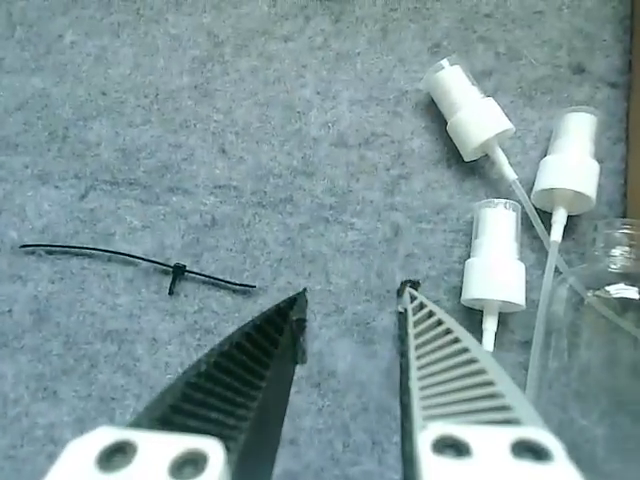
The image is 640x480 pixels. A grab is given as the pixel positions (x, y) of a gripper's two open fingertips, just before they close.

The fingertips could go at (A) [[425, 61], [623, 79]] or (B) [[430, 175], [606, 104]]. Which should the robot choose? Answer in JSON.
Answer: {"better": "B", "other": "slips"}

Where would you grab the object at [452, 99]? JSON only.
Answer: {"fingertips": [[407, 129], [613, 170]]}

